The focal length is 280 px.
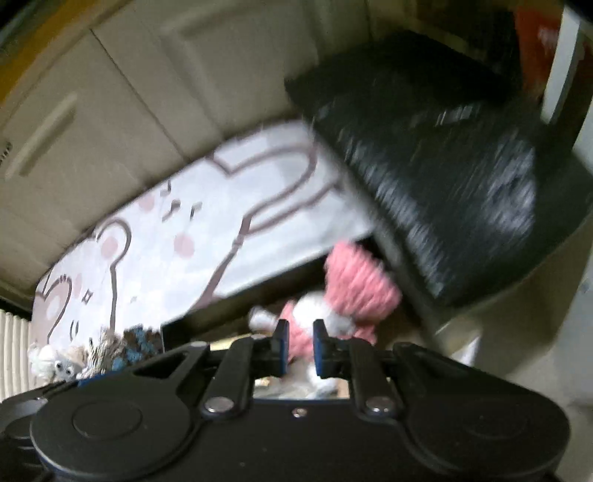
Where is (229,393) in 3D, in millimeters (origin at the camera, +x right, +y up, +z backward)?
(-18, -33, -59)

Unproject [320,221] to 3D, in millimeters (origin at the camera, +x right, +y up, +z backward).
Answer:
(20, 38, -298)

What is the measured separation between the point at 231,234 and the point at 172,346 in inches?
6.13

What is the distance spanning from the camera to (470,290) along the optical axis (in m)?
0.166

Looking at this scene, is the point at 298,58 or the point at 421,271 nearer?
the point at 421,271

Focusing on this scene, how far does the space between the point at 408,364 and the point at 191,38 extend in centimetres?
39.0

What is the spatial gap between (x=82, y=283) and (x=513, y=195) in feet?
1.959

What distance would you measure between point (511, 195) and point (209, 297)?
0.310 m

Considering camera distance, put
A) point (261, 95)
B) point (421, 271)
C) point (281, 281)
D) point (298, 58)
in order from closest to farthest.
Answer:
1. point (421, 271)
2. point (281, 281)
3. point (298, 58)
4. point (261, 95)

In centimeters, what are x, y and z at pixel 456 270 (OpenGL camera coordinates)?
(10.8, -1.0, -17.2)

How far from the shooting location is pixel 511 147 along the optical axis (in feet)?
0.599

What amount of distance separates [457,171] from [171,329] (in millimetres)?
274

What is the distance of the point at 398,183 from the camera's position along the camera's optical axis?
0.681ft

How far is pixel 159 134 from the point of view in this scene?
34.7 centimetres

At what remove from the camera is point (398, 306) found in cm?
21.2

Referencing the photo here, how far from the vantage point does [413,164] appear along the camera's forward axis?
208 millimetres

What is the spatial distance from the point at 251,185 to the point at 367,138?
17.2 cm

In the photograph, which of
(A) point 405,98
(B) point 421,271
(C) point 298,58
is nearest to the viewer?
(B) point 421,271

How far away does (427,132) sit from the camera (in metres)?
0.214

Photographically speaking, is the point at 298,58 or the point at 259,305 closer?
the point at 259,305

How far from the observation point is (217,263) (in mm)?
309

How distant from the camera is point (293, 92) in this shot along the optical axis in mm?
309

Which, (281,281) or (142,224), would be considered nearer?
(281,281)
